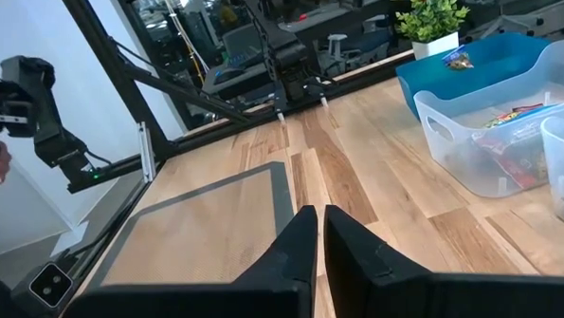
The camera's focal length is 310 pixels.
Straight-line distance, the surface at (480, 11) to the surface at (409, 121)?
[A] 581 cm
[B] 926 cm
[C] 364 cm
C
distance from camera to the surface at (434, 34)?
[A] 196 cm
[B] 88 cm
[C] 59 cm
[D] 131 cm
C
Taking 38 cm as the threshold, is the surface at (409, 121) beyond it from the camera?
[A] Yes
[B] No
A
